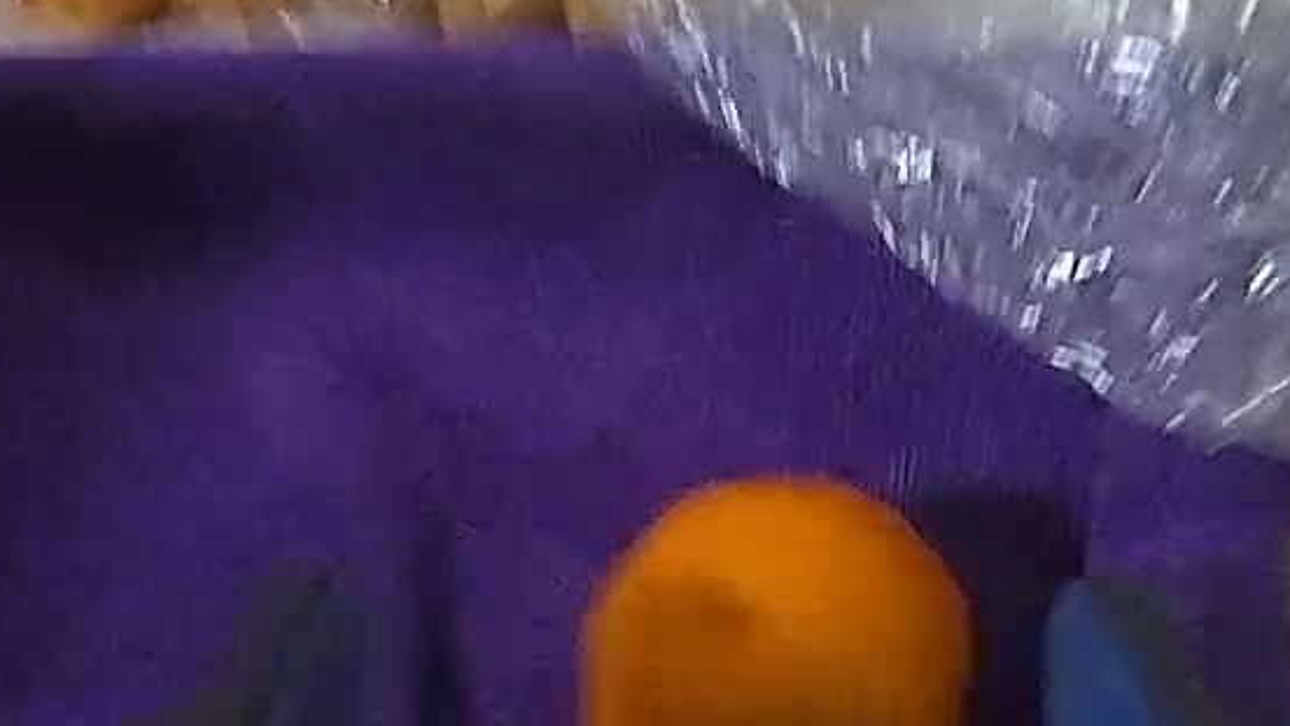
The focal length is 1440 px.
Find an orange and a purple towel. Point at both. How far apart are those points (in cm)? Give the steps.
Orange: at (777, 640), depth ≈ 14.1 cm
Purple towel: at (26, 358), depth ≈ 22.2 cm
Difference across the image ≈ 12.3 cm
Depth difference = 22.2 − 14.1 = 8.1 cm
Straight-line distance = √(difference across the image² + depth difference²) = √(12.3² + 8.1²) = 14.7 cm
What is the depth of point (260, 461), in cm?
20.3
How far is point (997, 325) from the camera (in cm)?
16.8
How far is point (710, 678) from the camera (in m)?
0.142
